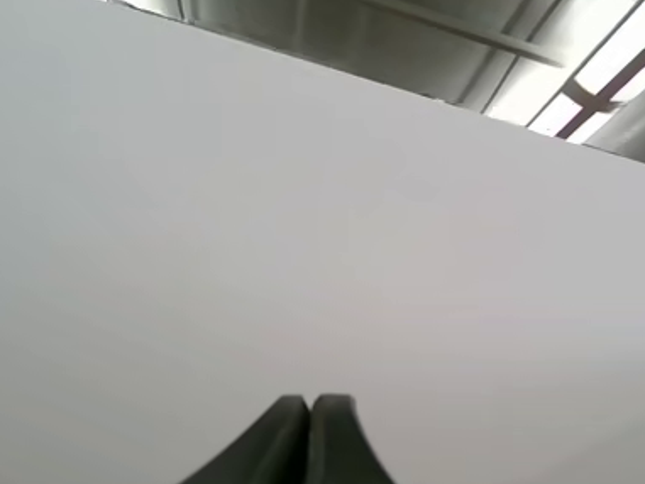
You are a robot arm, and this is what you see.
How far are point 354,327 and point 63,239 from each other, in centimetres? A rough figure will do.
23 cm

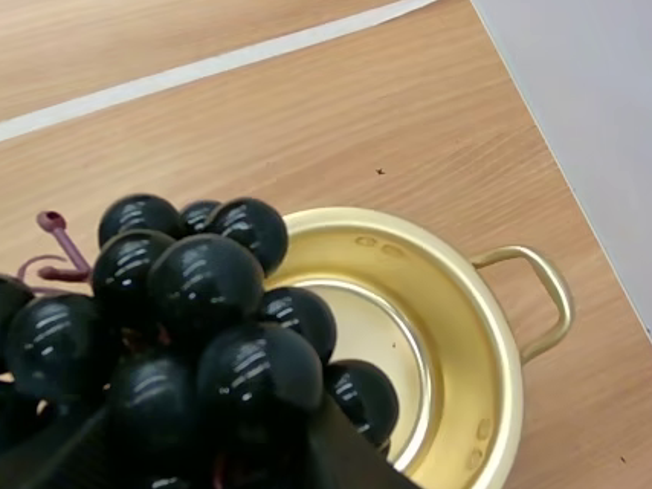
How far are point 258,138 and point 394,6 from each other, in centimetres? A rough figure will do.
14 cm

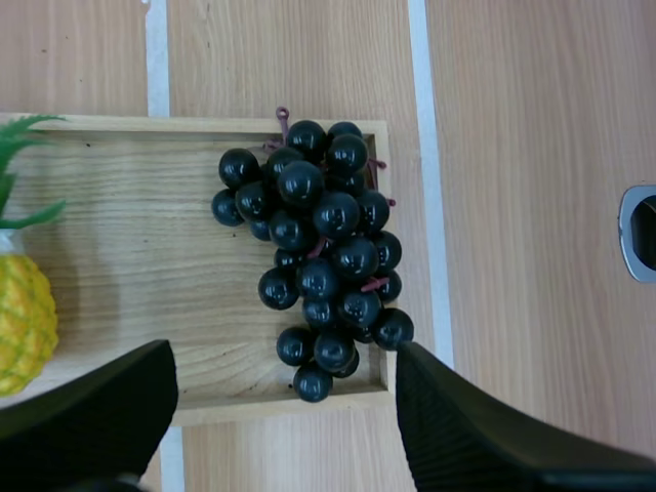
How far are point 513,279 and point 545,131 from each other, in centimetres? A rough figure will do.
10 cm

